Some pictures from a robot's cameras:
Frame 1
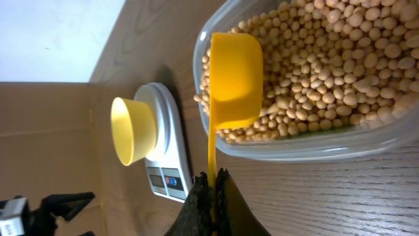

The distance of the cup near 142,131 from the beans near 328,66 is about 10.8 inches.
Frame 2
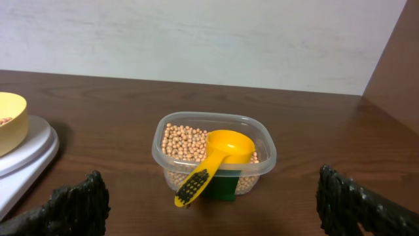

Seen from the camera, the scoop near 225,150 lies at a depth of 11.2 inches.
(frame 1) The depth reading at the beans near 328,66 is 5.4 inches.
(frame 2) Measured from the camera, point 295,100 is 23.4 inches away.
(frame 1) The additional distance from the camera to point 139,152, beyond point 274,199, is 4.4 inches.
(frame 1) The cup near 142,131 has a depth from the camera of 13.3 inches.
